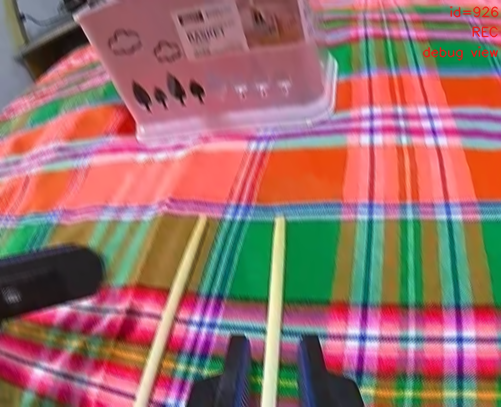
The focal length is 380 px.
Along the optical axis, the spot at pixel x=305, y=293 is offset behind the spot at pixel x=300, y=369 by 1.8 in.
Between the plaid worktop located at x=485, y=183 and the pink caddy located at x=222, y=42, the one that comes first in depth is the plaid worktop.
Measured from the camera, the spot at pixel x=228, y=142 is 9.2 in away.
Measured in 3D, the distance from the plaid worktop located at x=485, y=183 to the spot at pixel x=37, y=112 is 18.1 in.
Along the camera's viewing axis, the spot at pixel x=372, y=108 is 8.7 in out.
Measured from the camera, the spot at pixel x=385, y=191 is 6.7 in away.
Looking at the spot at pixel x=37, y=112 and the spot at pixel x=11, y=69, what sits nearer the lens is the spot at pixel x=37, y=112.
